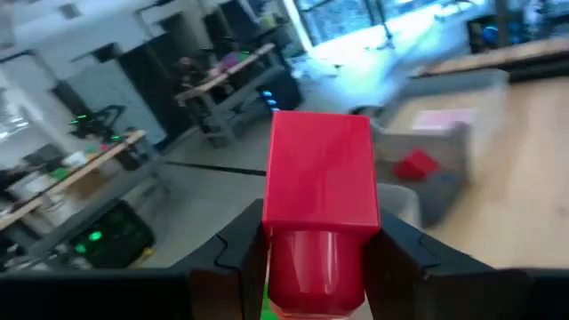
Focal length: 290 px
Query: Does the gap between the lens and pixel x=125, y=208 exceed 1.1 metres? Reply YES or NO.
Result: YES.
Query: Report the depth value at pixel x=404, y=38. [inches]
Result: Looks like 163.3 inches.
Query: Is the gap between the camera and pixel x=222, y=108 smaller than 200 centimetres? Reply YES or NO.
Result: NO.
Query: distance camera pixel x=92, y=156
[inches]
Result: Roughly 99.5 inches.
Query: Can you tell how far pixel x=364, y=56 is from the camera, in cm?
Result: About 441.4 centimetres from the camera.
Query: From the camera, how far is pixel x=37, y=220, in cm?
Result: 240.5 centimetres from the camera.
